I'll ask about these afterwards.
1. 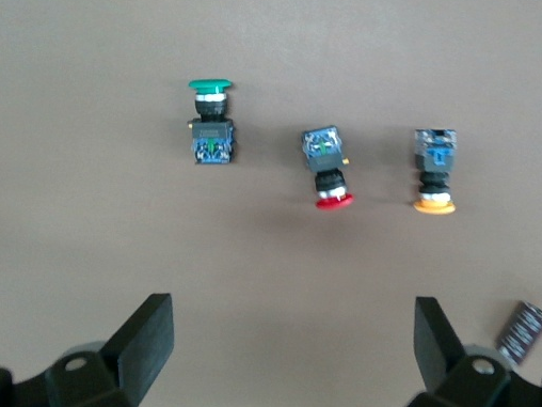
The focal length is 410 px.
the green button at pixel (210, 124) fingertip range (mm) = 258
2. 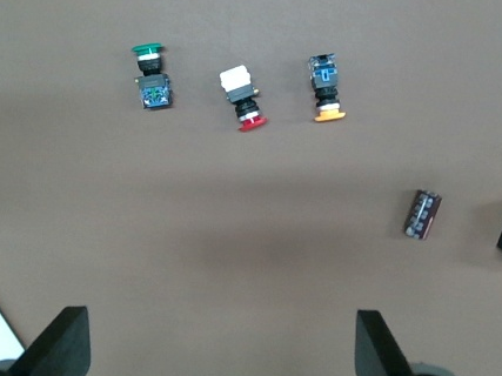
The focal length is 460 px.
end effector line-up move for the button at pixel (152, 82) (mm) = left by 116, up by 103
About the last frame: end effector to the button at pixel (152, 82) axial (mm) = 420
